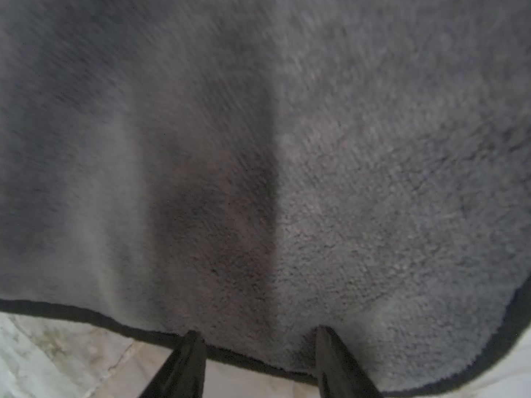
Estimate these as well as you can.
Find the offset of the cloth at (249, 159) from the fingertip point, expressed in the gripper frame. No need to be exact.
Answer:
0.00 m left, 0.06 m up and 0.01 m forward, gripper frame.
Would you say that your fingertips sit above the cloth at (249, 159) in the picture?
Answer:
No.
